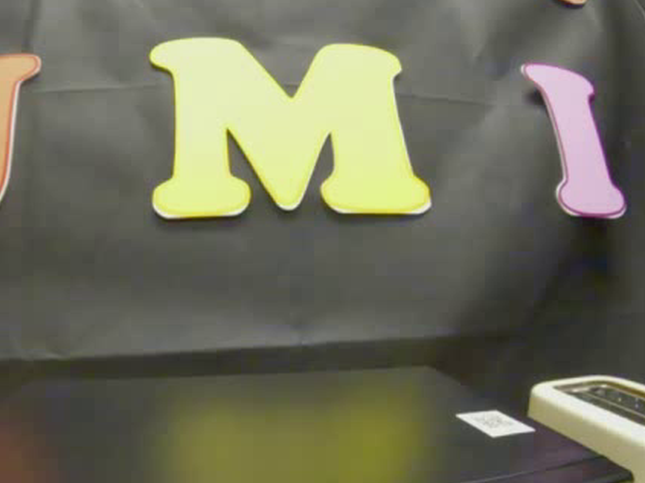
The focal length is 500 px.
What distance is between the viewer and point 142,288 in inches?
20.50

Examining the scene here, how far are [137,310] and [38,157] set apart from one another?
25.3 centimetres

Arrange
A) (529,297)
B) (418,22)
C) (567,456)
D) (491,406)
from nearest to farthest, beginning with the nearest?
(567,456) → (491,406) → (529,297) → (418,22)

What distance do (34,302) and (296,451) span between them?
419mm

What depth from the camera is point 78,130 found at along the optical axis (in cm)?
55.5

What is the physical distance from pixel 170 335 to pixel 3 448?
33.0 centimetres

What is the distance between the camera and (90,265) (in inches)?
20.18

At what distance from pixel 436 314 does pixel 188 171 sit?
35.4 cm

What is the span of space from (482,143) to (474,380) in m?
0.37

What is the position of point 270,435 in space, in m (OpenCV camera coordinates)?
(-0.023, 0.104, 0.218)

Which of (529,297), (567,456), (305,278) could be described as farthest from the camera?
(529,297)

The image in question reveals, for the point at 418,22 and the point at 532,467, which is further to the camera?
the point at 418,22

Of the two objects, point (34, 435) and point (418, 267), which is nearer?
point (34, 435)

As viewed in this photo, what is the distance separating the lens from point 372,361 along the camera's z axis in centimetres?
55.6

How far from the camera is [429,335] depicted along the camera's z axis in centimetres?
58.3

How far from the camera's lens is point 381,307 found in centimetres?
58.0

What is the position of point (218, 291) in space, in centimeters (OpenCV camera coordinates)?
(-11.4, 6.3, 54.2)

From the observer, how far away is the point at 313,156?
2.049 ft

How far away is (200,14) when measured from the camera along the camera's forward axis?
657 mm

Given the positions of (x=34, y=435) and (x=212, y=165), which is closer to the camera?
(x=34, y=435)

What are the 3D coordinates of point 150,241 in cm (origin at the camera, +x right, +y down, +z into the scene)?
(-19.1, -0.5, 54.1)

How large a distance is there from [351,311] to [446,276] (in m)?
0.14

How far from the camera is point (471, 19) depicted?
0.78 metres
